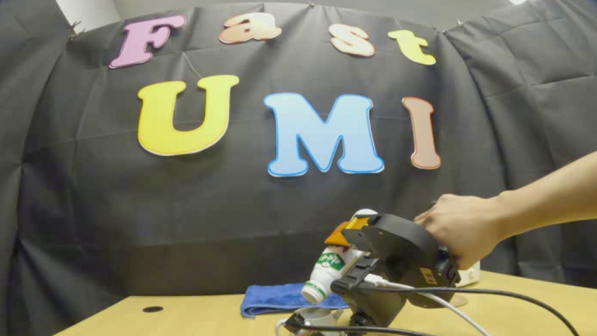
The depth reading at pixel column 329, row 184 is 84.8 cm.
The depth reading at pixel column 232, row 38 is 101.9 cm.
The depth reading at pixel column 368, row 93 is 99.4 cm.
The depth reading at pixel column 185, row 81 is 90.8 cm.
